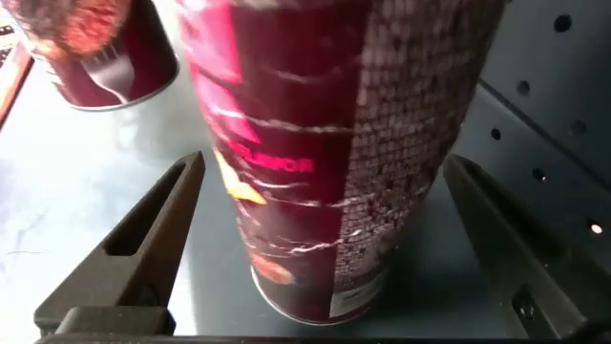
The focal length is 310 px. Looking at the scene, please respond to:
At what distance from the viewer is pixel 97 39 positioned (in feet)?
0.459

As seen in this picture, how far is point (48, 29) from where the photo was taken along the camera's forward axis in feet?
0.436

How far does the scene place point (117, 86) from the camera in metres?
0.157

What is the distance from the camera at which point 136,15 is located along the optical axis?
0.480 feet

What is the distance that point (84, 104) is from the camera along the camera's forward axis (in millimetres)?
159

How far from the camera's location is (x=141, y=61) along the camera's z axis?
0.158 meters

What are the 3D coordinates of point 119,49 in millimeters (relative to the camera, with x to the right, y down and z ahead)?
(-87, -58, 147)

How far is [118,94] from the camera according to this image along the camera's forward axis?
0.522ft

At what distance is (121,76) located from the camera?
0.509 ft

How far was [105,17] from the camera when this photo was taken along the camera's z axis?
0.450 feet
